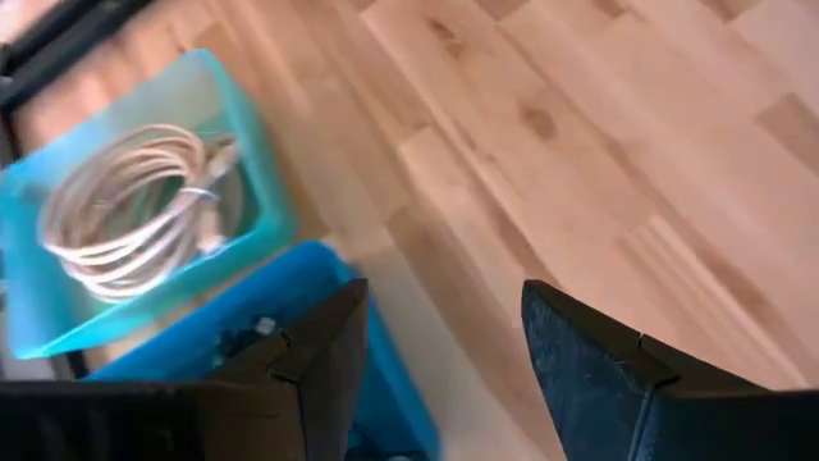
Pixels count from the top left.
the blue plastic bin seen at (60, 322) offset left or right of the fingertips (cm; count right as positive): -34
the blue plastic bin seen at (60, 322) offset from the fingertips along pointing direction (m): 0.23
